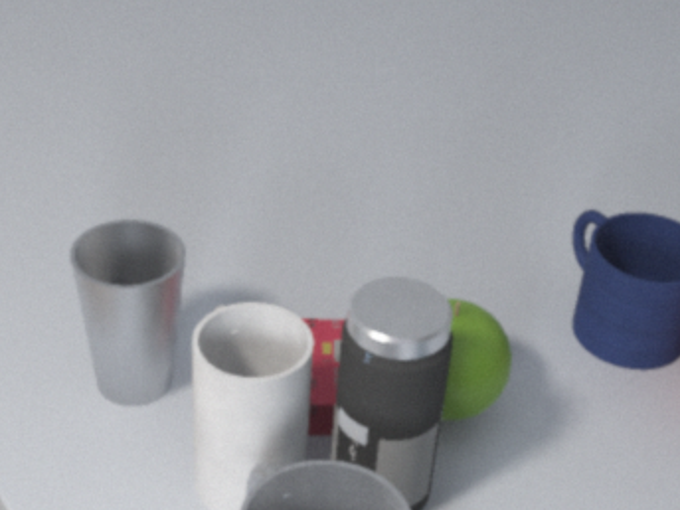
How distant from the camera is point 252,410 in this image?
0.74 metres

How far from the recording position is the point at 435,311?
732 mm

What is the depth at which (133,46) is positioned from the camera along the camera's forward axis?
1253 millimetres

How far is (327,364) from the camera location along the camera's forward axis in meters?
0.87

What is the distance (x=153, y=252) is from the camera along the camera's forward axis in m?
0.86

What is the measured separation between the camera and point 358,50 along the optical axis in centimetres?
127.5

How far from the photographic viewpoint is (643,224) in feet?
3.13
